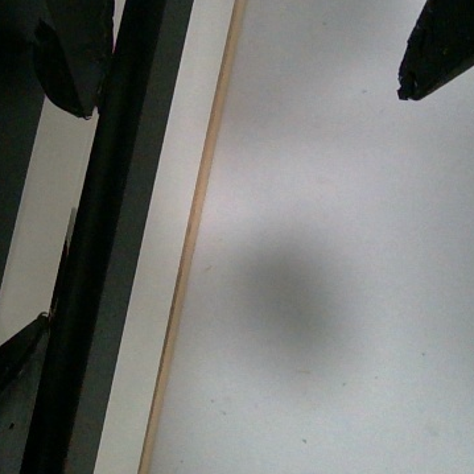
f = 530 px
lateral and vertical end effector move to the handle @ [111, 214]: 0.026 meters left, then 0.025 meters up
